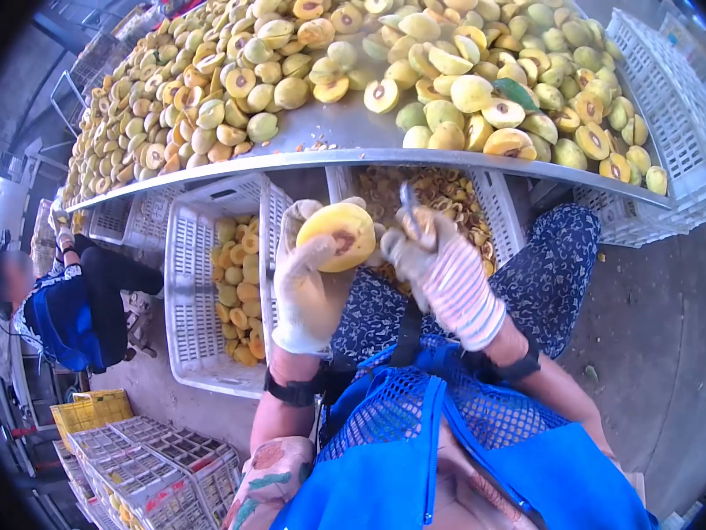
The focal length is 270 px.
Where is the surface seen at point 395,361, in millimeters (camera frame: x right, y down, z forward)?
(57, 131, 348)

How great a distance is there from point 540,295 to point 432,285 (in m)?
0.24

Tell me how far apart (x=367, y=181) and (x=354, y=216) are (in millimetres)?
597

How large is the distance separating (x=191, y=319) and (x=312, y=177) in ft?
1.97

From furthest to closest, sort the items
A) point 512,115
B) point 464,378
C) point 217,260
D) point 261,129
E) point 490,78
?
point 217,260, point 261,129, point 490,78, point 512,115, point 464,378

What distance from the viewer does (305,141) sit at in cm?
43.9

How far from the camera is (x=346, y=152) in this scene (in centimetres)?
36.1

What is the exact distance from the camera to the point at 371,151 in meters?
0.35

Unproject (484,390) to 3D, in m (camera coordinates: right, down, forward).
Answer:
(0.119, 0.116, 0.209)

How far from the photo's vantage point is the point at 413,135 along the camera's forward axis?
1.200ft

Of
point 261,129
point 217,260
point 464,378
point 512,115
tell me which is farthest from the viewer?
point 217,260

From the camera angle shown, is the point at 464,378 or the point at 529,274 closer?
the point at 464,378

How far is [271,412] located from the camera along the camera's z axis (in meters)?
0.27

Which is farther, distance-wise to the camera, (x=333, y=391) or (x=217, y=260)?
(x=217, y=260)

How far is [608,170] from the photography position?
0.28 meters

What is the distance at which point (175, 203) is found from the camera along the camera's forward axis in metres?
0.65

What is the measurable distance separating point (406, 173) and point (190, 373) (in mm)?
861

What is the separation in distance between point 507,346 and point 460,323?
0.181ft

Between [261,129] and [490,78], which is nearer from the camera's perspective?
[490,78]

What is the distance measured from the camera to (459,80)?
11.64 inches

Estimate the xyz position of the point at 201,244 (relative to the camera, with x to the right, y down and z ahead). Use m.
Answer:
(-0.490, -0.064, 0.778)

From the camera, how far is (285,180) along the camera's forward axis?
2.999ft

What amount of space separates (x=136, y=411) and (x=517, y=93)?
6.178 feet
